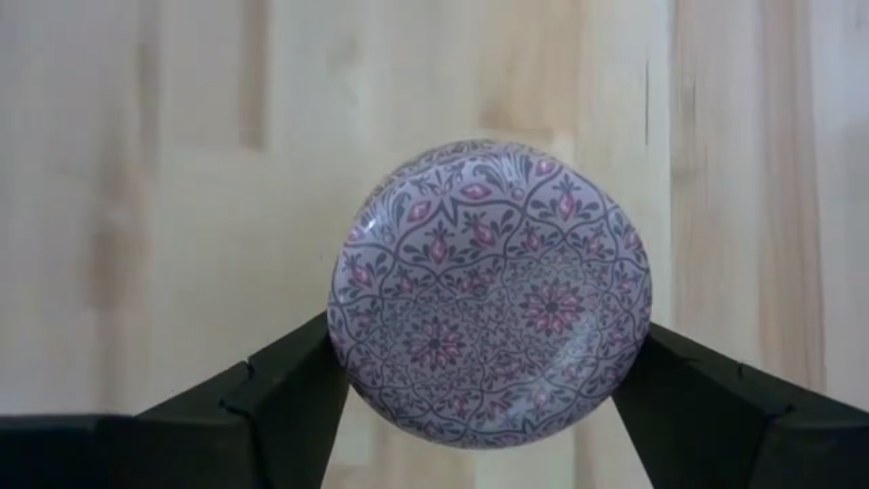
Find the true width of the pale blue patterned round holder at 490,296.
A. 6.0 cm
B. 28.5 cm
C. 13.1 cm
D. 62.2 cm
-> A
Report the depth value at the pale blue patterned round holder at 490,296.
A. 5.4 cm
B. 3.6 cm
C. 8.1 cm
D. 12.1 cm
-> C
